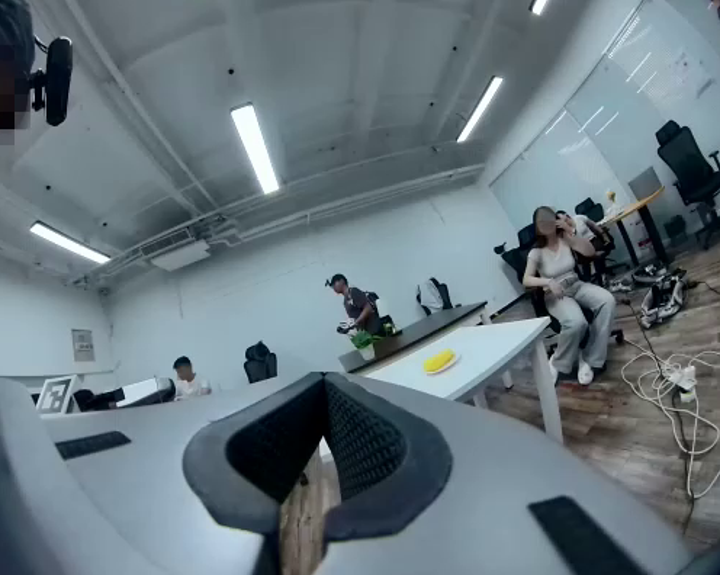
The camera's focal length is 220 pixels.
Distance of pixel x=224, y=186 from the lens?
284.9 cm

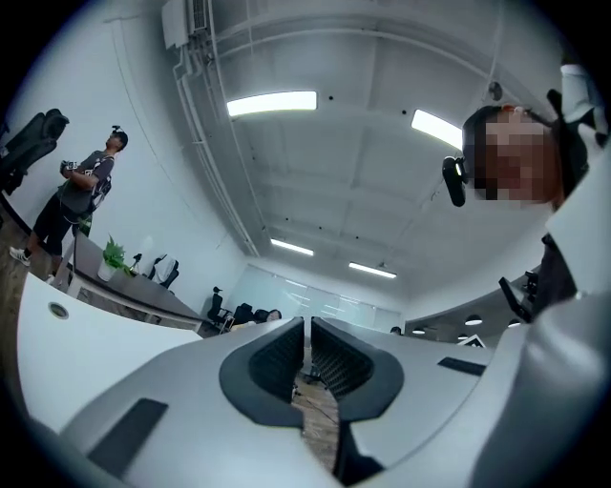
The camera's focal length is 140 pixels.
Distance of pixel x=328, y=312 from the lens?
393.3 cm

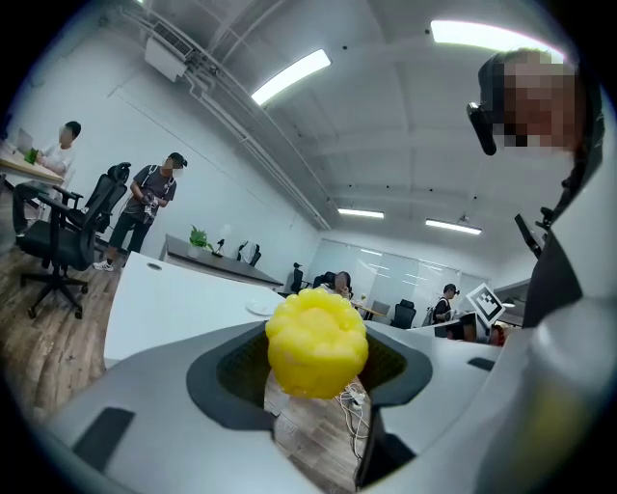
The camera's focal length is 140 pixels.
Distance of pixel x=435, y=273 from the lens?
309.2 cm

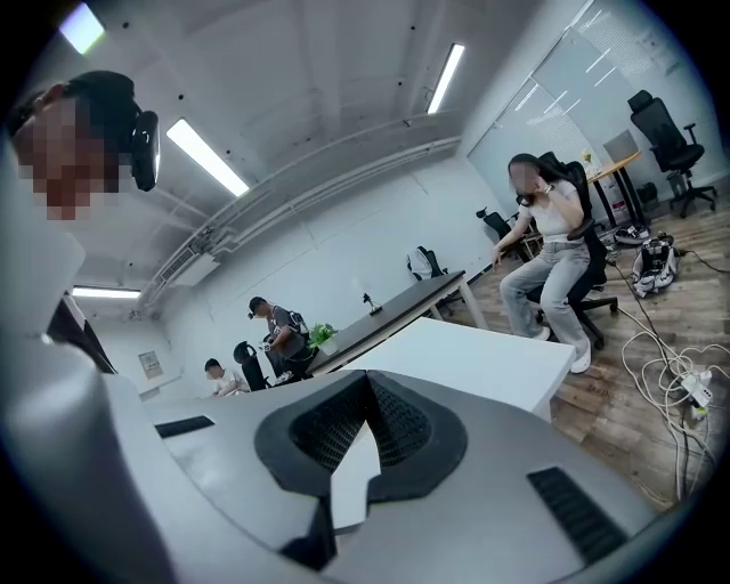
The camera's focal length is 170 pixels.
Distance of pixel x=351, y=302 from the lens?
300.7 cm

